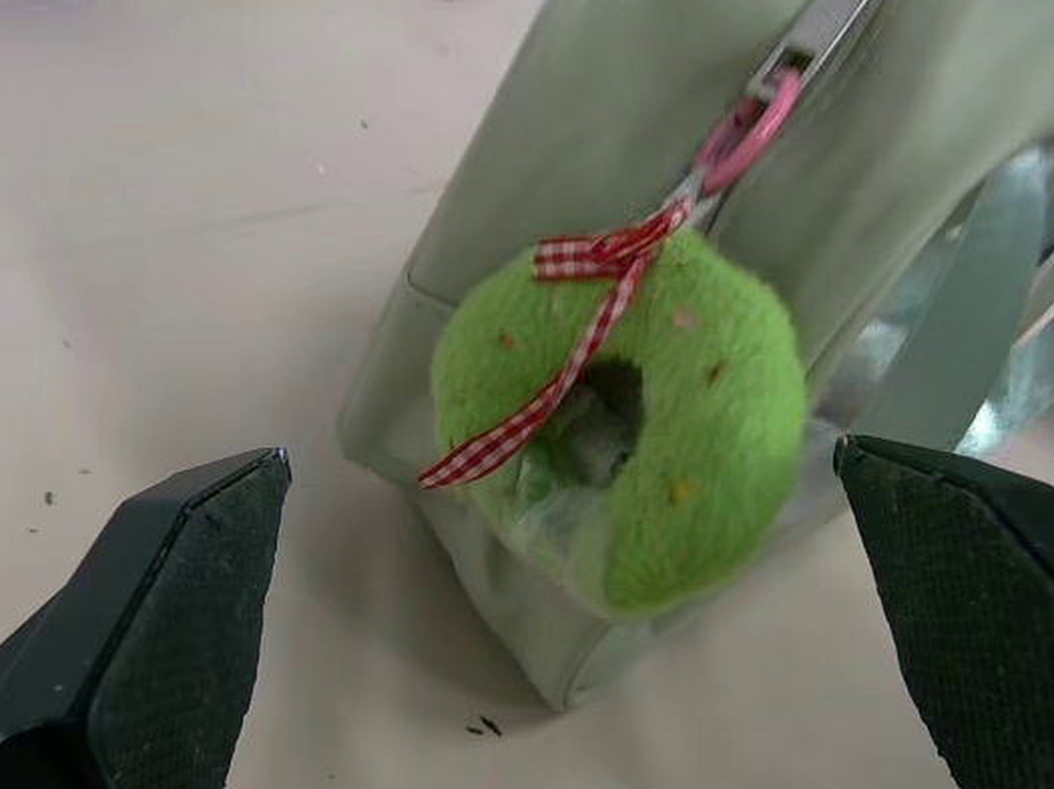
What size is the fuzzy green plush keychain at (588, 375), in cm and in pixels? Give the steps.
Actual span ≈ 6.2 cm
Opposite edges: (505, 267), (736, 570)
Span in pixels = √((736 − 505)² + (570 − 267)²) = 381 px
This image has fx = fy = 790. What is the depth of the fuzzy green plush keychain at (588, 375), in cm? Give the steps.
Distance = focal length × actual span ÷ span in pixels = 790 × 6.2 ÷ 381 = 12.9 cm
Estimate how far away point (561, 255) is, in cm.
12.8
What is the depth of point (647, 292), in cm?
12.3
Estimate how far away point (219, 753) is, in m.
0.076
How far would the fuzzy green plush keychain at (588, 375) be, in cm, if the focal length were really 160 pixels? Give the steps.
Distance = focal length × actual span ÷ span in pixels = 160 × 6.2 ÷ 381 = 2.6 cm
